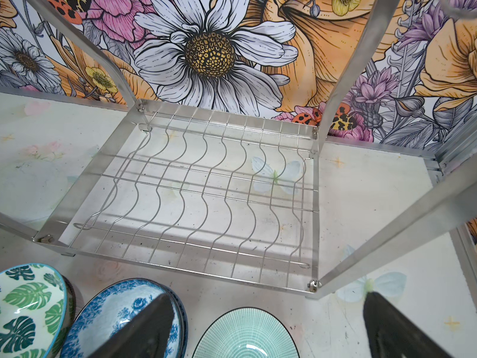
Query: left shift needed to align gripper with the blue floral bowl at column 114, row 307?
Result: yes
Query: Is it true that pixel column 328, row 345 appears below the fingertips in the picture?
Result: yes
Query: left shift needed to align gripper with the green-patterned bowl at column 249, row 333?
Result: yes
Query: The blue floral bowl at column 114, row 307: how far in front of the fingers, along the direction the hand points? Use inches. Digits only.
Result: 3.6
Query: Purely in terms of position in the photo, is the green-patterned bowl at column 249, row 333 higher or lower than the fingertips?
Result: lower
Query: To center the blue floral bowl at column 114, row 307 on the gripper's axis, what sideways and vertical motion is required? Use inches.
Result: 7.1 to the left / 5.3 down
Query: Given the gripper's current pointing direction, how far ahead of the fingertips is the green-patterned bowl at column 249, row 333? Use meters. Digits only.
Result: 0.076
